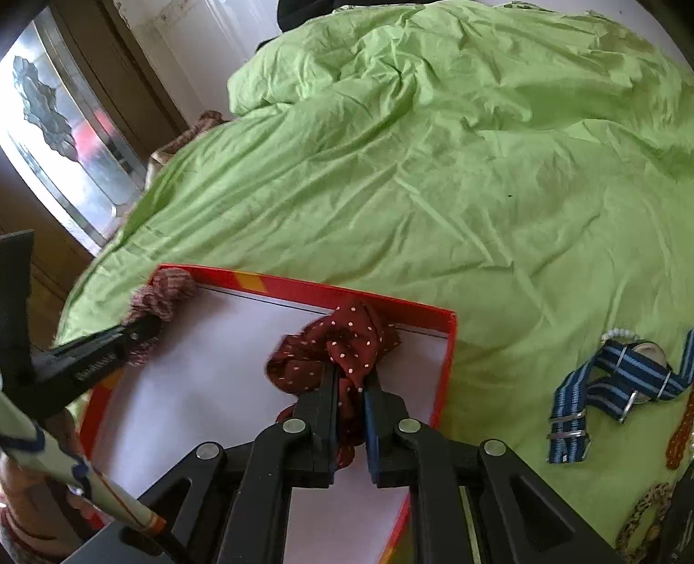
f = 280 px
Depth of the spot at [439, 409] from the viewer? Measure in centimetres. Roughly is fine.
11 centimetres
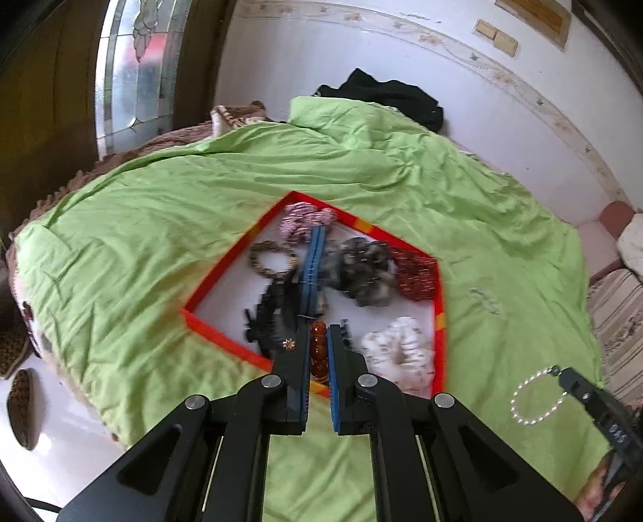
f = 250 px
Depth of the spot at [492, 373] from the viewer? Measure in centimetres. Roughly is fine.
27 centimetres
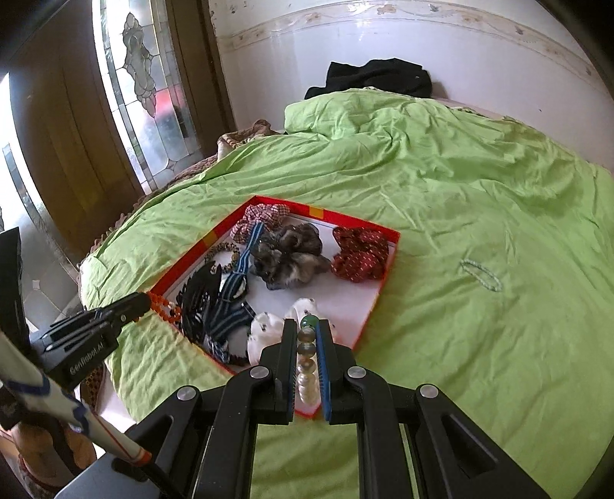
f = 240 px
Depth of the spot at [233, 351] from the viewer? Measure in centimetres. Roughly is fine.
24 centimetres
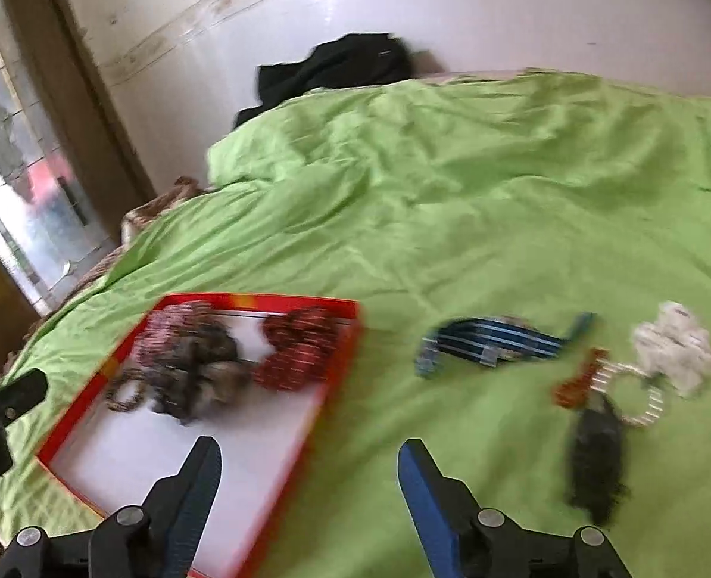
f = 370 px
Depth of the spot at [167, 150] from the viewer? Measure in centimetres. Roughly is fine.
109 centimetres
